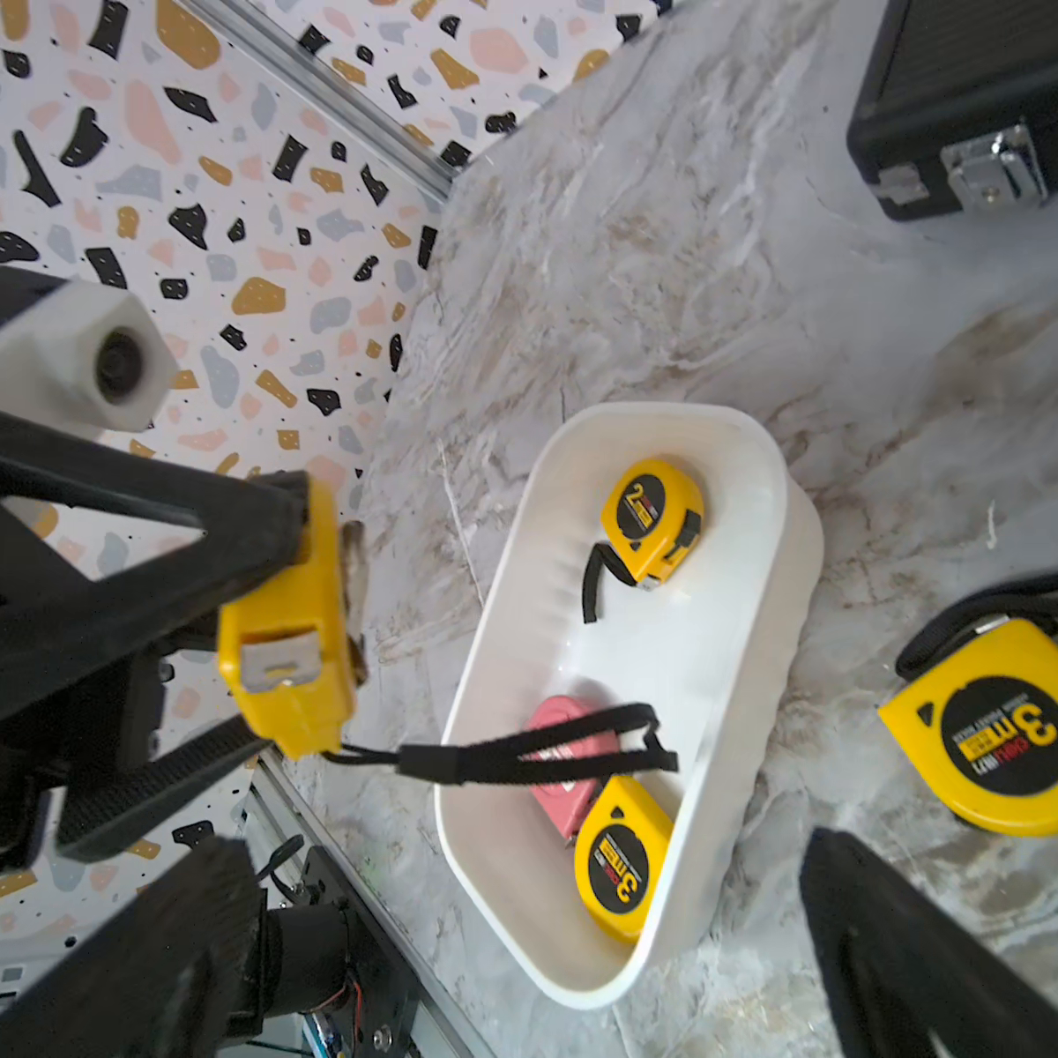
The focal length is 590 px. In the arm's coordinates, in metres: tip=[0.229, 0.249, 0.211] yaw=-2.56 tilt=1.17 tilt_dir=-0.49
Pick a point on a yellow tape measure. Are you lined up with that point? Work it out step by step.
Yellow tape measure: pixel (1005, 738)
Spot straight below the gripper: (954, 865)
Offset right in the picture ~ 0.031 m
Offset up in the picture ~ 0.033 m
Picture right, in the arm's axes = (cos(yaw), sin(yaw)) = (cos(-2.56), sin(-2.56)) = (-0.836, -0.549)
Picture up, in the arm's axes = (-sin(yaw), cos(yaw)) = (0.549, -0.836)
Move = offset right * picture right + offset up * picture up = 0.031 * (-0.836, -0.549) + 0.033 * (0.549, -0.836) = (-0.008, -0.045) m
New position = tip + move = (0.229, 0.249) + (-0.008, -0.045) = (0.221, 0.204) m
Length of the move = sqrt((-0.008)**2 + (-0.045)**2) = 0.046 m
Lined up (within 0.02 m)? 0.046 >= 0.02, so no
